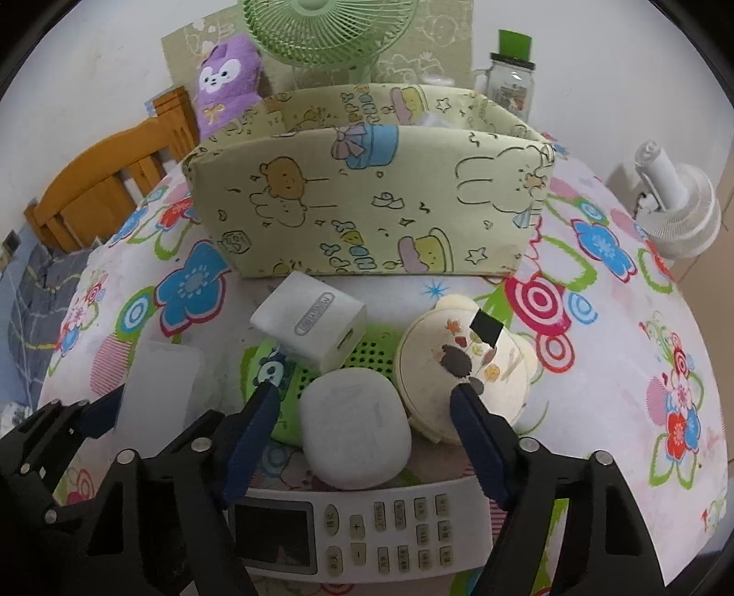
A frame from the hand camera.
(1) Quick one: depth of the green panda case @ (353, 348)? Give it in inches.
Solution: Looks like 5.8 in.
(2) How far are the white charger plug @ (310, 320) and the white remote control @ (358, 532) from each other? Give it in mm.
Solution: My estimate is 96 mm.
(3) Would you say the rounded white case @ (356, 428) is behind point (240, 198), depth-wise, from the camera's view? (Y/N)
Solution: N
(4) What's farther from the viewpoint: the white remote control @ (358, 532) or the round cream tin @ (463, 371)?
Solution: It would be the round cream tin.
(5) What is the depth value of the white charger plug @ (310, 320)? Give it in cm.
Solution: 12.9 cm, roughly.
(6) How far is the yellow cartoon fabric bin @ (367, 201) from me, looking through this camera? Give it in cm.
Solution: Approximately 13.0 cm.
